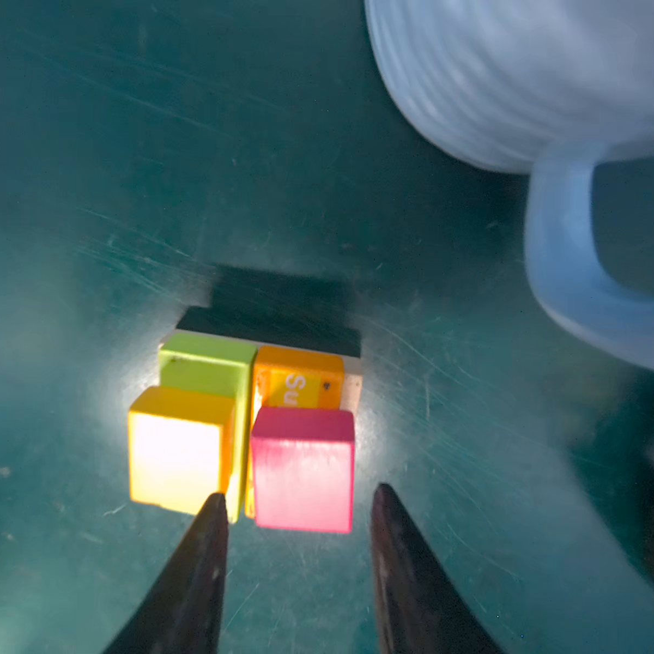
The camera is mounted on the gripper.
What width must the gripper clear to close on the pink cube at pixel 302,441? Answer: approximately 1.1 in
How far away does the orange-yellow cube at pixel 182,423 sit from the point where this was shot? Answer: approximately 4.2 in
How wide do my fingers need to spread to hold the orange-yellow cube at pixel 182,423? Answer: approximately 1.2 in
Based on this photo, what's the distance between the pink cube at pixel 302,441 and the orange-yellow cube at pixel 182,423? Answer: approximately 1.4 in
